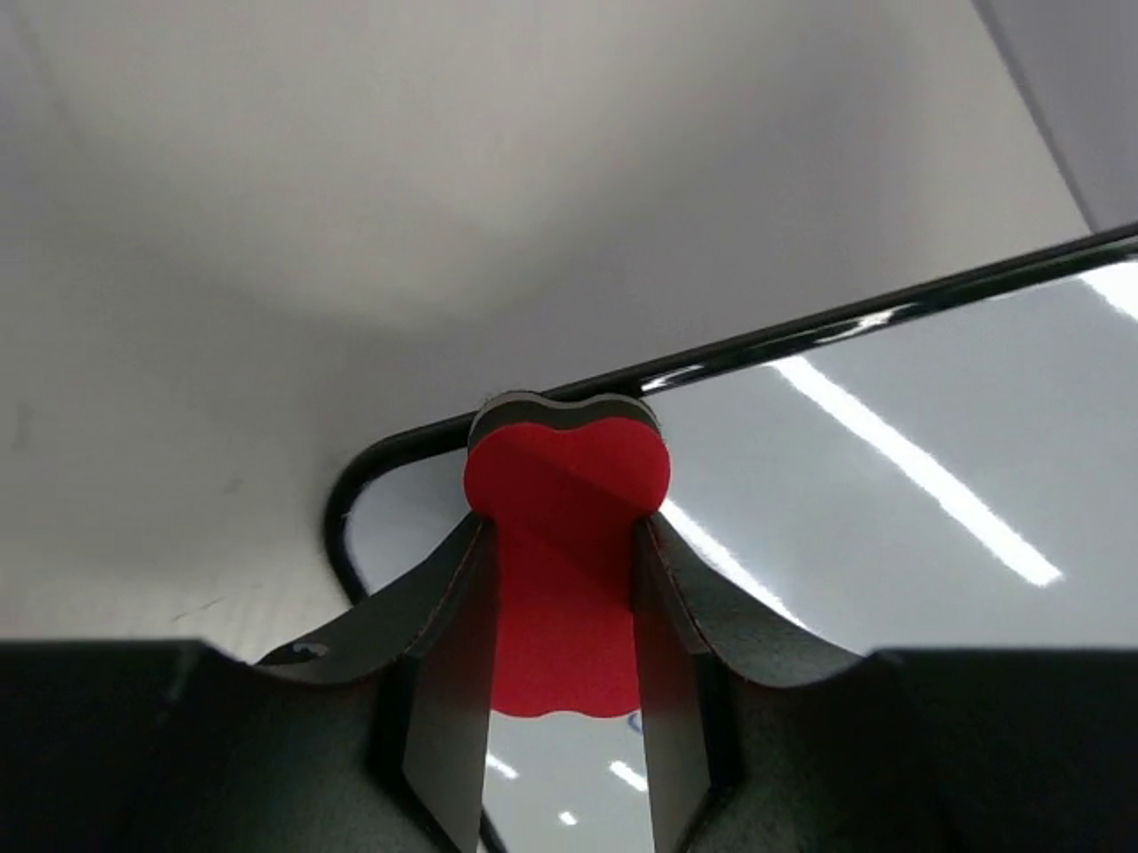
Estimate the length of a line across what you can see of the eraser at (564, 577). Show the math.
True size ≈ 5.9 cm
Edge pixels: (562, 710), (568, 403)
Apparent size = √((568 - 562)² + (710 - 403)²) = 307 px
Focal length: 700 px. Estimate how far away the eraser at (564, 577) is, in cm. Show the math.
Depth = focal length · true size / apparent size = 700 · 5.9 / 307 = 13.5 cm
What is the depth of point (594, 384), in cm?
14.8
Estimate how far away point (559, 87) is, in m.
0.164
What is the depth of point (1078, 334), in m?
0.149
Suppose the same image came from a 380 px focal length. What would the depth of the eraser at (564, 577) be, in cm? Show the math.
Depth = focal length · true size / apparent size = 380 · 5.9 / 307 = 7.3 cm
